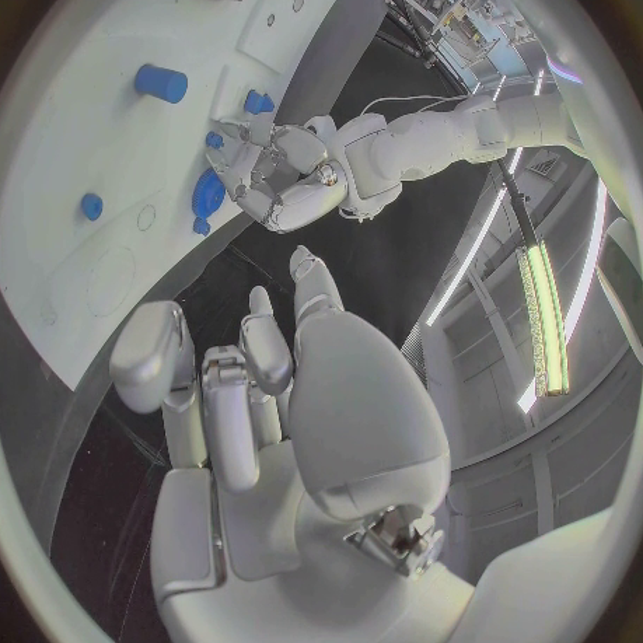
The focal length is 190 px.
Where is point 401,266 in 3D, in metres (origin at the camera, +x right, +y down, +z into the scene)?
(0.451, -0.247, 1.006)

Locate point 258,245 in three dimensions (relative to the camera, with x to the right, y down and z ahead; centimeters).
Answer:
(-30.9, -30.1, 88.0)

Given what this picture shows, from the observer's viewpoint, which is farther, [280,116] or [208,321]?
[208,321]

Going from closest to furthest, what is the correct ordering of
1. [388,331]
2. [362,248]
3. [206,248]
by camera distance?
[206,248]
[362,248]
[388,331]

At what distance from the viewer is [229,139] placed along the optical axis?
189 mm

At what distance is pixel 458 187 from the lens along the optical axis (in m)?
0.790

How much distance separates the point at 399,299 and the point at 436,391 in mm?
1099

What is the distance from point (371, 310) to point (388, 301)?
0.110 metres

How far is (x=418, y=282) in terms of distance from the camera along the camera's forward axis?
1048 mm

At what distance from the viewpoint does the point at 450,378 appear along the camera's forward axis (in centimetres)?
196.7

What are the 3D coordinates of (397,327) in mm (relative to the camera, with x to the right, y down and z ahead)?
(493, 28, 1186)

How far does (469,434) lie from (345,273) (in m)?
2.074

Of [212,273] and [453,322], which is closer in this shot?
[212,273]

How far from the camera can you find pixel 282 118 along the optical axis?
291 millimetres

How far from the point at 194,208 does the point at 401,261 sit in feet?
3.326

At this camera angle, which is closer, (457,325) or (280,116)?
(280,116)

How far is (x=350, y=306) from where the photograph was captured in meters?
1.104

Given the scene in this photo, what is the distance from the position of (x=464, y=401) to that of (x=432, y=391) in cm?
83.1

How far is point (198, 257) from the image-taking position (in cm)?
29.5

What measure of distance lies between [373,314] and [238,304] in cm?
76.7

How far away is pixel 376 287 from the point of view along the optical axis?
1064mm

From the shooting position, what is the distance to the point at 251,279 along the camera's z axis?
2.944 ft

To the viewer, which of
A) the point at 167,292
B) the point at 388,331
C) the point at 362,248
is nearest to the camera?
the point at 167,292
